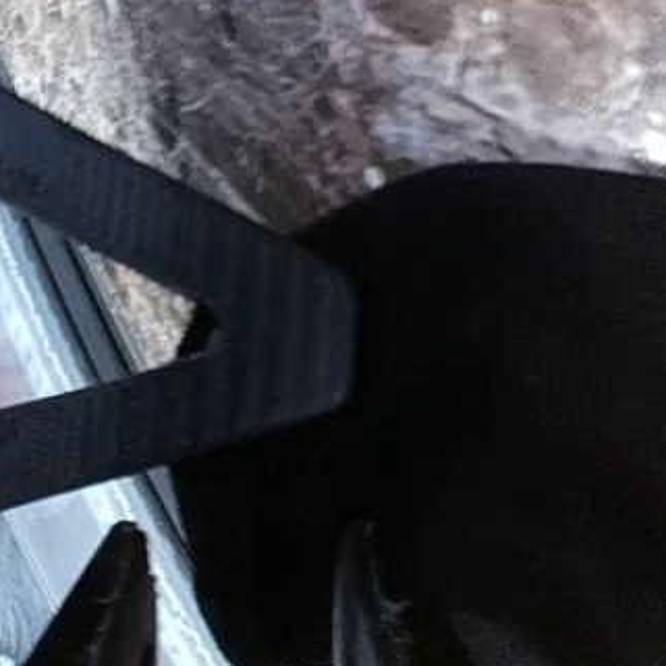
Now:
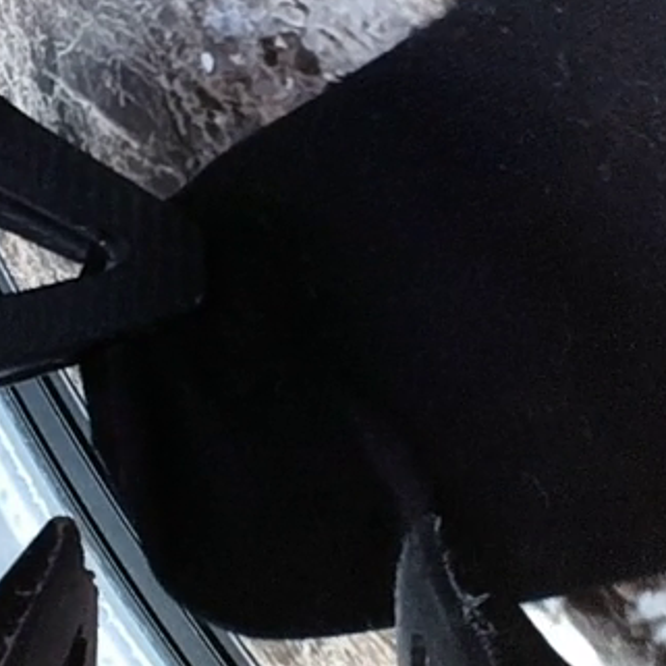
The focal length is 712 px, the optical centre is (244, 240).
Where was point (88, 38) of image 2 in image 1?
[219, 102]
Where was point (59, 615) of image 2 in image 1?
on the gripper
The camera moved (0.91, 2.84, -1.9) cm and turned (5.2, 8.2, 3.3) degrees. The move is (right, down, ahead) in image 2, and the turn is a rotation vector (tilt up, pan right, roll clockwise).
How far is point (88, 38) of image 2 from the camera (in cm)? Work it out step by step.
Same point in image 1: (219, 102)
Lens distortion: too large to triangulate
Estimated depth ~ 13.3 cm
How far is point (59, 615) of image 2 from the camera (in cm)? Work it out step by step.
Same point in image 1: it moves with the camera, so can't triangulate
Estimated depth ~ 7.5 cm
